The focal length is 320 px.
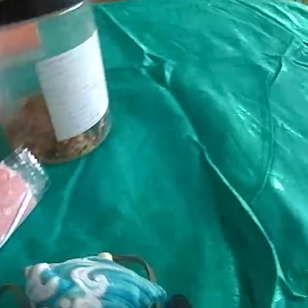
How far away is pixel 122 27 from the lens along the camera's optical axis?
388mm

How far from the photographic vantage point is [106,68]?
0.307 meters

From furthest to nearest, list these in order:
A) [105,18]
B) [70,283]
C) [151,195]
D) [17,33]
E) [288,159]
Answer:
[105,18] → [288,159] → [151,195] → [17,33] → [70,283]

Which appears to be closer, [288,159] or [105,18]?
[288,159]

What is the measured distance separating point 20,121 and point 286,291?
7.30 inches

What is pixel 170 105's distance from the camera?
0.836ft

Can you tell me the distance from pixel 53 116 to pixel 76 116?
0.015 m

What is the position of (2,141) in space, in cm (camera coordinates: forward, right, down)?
(22.7, -11.6, -1.2)

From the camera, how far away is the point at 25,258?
6.08 inches

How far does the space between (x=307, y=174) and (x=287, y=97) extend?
0.098 metres

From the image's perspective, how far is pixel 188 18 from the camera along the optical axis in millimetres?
422

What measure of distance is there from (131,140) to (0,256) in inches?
4.72

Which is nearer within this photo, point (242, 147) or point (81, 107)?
point (81, 107)

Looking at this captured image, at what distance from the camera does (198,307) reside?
5.51 inches

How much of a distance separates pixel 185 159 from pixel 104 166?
0.177 ft

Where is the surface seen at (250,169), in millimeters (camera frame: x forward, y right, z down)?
(208, 65, 8)

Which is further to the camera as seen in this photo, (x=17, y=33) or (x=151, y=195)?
(x=151, y=195)

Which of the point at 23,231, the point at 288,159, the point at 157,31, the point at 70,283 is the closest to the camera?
the point at 70,283

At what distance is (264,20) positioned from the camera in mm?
440

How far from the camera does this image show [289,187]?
199 mm

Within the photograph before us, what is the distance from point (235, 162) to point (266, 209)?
4.1 cm

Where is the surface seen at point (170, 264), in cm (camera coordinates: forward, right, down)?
(15.7, 1.0, 5.6)

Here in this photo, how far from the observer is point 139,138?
22.8 centimetres
